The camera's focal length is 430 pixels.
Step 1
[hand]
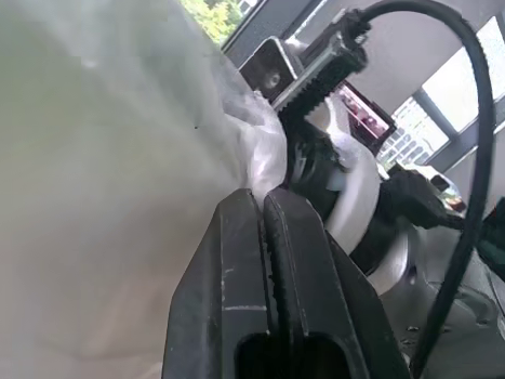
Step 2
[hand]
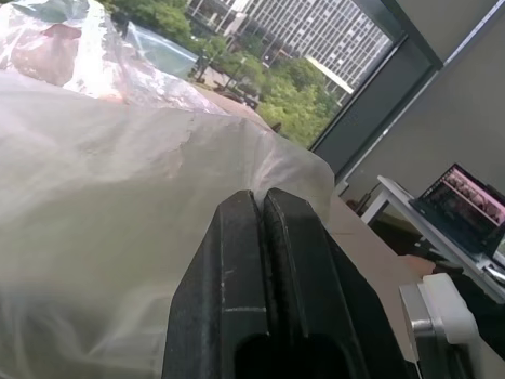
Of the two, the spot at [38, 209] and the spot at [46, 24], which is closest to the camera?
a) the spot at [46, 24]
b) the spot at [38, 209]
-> b)
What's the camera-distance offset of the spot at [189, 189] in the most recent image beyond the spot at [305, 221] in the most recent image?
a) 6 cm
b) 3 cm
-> b)
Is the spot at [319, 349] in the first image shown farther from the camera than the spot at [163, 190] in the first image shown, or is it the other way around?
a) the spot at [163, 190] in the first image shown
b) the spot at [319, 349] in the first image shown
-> a)
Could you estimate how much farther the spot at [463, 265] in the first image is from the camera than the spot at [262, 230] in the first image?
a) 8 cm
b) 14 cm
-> a)
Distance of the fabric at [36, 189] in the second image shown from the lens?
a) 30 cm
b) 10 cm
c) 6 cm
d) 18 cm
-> b)
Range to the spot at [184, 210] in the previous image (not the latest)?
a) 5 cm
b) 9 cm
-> b)
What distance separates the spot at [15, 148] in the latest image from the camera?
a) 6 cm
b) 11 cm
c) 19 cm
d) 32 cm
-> b)
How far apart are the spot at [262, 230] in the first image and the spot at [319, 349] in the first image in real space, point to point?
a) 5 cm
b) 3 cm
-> b)
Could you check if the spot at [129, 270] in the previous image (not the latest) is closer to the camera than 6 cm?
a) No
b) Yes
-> a)
